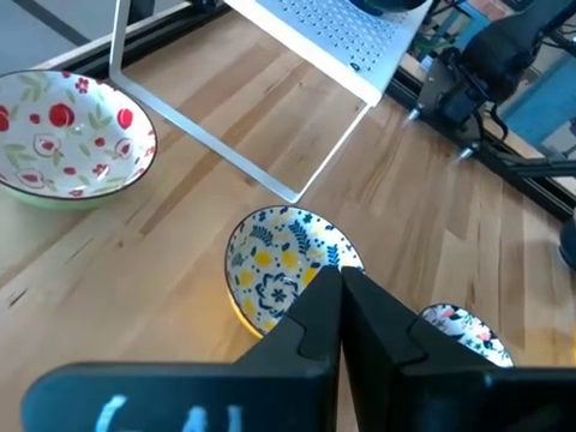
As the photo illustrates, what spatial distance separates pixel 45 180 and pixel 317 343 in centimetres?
30.9

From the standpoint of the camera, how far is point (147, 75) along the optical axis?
0.423m

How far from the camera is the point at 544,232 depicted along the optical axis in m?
0.593

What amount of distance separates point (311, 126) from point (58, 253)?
1.040ft

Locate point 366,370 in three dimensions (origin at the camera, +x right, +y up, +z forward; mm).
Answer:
(16, -31, 76)

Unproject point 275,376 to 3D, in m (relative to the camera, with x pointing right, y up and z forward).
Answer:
(-0.001, -0.014, 0.034)

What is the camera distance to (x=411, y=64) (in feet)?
2.274

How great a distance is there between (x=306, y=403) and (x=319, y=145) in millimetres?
458

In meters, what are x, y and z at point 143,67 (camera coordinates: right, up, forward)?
(-0.155, 0.159, 0.426)

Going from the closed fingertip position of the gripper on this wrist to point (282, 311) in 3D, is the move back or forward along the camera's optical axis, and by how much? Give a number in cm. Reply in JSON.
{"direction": "forward", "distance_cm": 21.5}

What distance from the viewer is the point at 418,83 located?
0.646 m

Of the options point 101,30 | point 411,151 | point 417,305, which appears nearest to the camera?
point 417,305

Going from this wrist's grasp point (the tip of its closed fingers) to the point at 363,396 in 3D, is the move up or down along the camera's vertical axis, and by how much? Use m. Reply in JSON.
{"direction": "down", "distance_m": 0.017}

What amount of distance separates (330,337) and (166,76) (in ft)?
1.418

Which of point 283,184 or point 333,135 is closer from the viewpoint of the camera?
point 283,184

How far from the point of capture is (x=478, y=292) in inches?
17.72

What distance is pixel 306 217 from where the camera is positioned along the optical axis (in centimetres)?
33.4

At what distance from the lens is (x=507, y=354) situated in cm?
33.5

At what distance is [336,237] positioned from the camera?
0.336 meters

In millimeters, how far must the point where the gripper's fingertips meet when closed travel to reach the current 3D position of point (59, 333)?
231

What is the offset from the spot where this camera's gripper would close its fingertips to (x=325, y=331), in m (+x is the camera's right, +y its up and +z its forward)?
(-0.010, 0.000, -0.042)

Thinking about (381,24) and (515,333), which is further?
(515,333)

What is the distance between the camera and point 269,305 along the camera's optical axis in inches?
12.68

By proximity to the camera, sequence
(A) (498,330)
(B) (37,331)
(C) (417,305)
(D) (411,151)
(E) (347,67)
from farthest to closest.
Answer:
(D) (411,151), (A) (498,330), (C) (417,305), (E) (347,67), (B) (37,331)

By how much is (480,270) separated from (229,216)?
323mm

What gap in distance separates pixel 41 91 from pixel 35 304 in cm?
16.1
